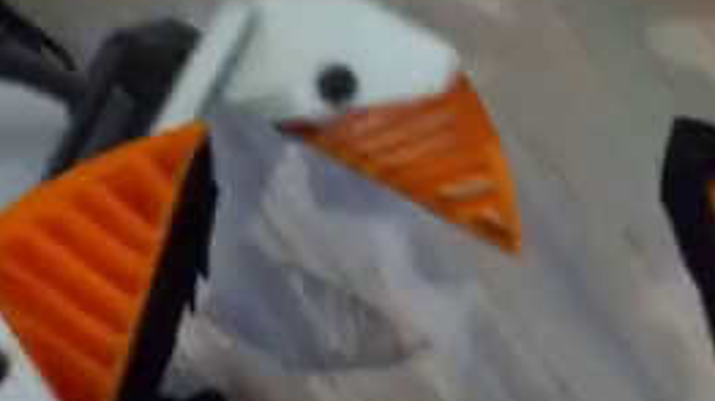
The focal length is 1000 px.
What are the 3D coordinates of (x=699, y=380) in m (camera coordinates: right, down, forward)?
(0.152, 0.080, 0.442)

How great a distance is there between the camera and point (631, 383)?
0.447 meters

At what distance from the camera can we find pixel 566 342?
447mm

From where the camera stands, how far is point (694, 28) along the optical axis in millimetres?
401

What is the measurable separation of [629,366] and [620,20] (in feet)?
0.507

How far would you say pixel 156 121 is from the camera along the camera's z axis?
246mm

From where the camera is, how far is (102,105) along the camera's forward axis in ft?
0.802

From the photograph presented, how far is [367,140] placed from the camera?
26.6 cm

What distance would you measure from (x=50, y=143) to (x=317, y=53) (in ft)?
0.223

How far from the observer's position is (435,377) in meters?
0.460

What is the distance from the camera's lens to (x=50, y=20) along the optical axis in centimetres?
44.2

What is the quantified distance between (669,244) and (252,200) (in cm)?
18.4

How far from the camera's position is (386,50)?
0.247m

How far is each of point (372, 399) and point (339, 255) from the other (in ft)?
0.230

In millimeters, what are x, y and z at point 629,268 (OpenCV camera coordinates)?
(119, 30, 433)

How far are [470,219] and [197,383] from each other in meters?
0.244

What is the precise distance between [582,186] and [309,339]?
5.59 inches

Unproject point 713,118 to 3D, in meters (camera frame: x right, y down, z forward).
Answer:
(0.150, -0.034, 0.410)
